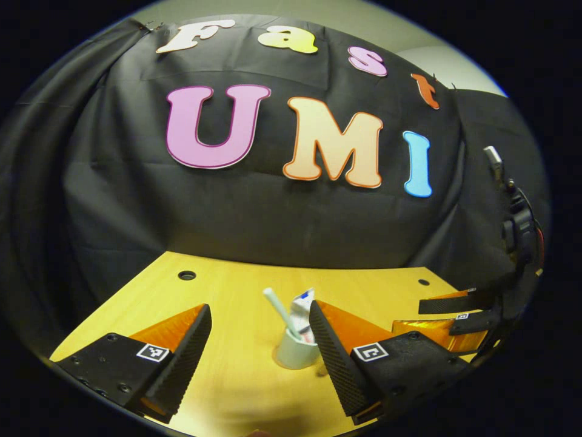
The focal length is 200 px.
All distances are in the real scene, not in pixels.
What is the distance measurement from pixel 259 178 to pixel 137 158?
0.392 meters

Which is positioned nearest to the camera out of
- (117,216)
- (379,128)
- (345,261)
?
(117,216)

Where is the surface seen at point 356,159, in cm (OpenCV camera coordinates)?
(21.7, -21.4, 58.3)

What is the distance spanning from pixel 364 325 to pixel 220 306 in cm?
36.3

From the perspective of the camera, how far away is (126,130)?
381 mm

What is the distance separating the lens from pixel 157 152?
1.440ft

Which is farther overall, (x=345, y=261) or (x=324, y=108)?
(x=345, y=261)

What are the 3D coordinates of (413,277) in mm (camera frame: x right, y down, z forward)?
(537, 277, 680)

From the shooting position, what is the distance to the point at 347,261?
0.698m

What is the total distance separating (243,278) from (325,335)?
454 millimetres

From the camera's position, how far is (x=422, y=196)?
2.276 ft

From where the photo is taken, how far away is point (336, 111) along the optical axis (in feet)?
1.718

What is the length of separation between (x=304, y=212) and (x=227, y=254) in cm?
29.0

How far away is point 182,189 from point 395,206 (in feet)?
2.428

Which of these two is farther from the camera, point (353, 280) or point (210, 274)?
point (353, 280)

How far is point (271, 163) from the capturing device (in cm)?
53.1

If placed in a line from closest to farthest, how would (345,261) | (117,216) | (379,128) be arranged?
(117,216), (379,128), (345,261)

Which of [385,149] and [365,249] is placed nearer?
[385,149]

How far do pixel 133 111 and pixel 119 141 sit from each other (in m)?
0.119

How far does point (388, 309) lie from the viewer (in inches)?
17.78

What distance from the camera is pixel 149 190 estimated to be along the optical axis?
0.467m

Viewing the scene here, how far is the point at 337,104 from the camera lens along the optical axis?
0.518m

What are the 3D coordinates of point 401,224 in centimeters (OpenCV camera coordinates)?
(45.7, 2.4, 70.5)
